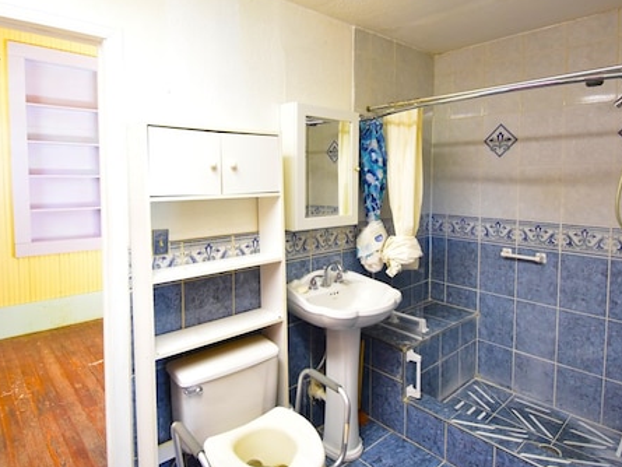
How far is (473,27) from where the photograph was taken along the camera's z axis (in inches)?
94.9

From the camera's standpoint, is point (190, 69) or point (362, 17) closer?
point (190, 69)

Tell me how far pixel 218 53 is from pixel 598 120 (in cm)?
200

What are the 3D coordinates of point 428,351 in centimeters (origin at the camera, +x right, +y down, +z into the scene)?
(68, 68, 239)

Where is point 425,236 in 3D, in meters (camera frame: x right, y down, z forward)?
(0.82, 0.03, 2.98)

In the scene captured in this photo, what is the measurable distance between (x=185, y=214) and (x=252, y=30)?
2.98ft

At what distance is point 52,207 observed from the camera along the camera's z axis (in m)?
3.73

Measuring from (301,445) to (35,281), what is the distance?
3202 mm

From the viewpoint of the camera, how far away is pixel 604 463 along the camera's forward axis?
1818mm

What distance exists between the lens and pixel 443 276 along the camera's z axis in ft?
9.61

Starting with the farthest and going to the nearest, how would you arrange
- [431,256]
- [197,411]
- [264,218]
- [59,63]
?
[59,63], [431,256], [264,218], [197,411]

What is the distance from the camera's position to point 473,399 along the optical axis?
2519mm

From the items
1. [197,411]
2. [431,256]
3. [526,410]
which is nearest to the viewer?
[197,411]

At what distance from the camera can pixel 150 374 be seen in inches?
61.9

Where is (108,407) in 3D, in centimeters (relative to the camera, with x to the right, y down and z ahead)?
(-82, 70, 169)

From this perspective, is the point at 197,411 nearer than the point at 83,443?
Yes

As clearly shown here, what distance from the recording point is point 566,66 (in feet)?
7.74

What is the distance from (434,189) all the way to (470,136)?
1.41 feet

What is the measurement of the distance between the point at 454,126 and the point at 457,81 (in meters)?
0.30

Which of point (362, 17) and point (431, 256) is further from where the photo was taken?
point (431, 256)

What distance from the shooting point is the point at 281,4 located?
6.72ft

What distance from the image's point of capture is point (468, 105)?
277cm

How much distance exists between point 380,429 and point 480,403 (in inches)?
24.8
